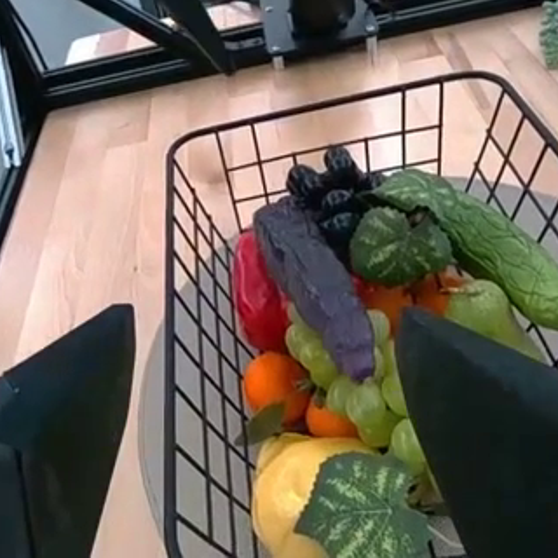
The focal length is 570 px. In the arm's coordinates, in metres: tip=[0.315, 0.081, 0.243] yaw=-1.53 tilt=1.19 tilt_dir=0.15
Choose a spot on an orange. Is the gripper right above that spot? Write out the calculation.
Orange: at (274, 375)
Spot straight below the gripper: below the picture
Offset right in the picture ≈ -0.023 m
Offset up in the picture ≈ 0.125 m
Picture right, in the arm's axes = (cos(yaw), sin(yaw)) = (cos(-1.53), sin(-1.53)) = (0.041, -0.999)
Picture up, in the arm's axes = (-sin(yaw), cos(yaw)) = (0.999, 0.041)
Move = offset right × picture right + offset up × picture up = -0.023 × (0.041, -0.999) + 0.125 × (0.999, 0.041) = (0.124, 0.028) m
Target = tip + move = (0.315, 0.081) + (0.124, 0.028) = (0.439, 0.109) m
Length of the move = √(0.124² + 0.028²) = 0.127 m
Lined up (within 0.02 m)? 0.127 ≥ 0.02, so no
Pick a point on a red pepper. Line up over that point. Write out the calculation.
Red pepper: at (258, 302)
Spot straight below the gripper: below the picture
Offset right in the picture ≈ -0.026 m
Offset up in the picture ≈ 0.167 m
Picture right, in the arm's axes = (cos(yaw), sin(yaw)) = (cos(-1.53), sin(-1.53)) = (0.041, -0.999)
Picture up, in the arm's axes = (-sin(yaw), cos(yaw)) = (0.999, 0.041)
Move = offset right × picture right + offset up × picture up = -0.026 × (0.041, -0.999) + 0.167 × (0.999, 0.041) = (0.166, 0.033) m
Target = tip + move = (0.315, 0.081) + (0.166, 0.033) = (0.481, 0.114) m
Length of the move = √(0.166² + 0.033²) = 0.169 m
Lined up to begin with (within 0.02 m)? 0.169 ≥ 0.02, so no
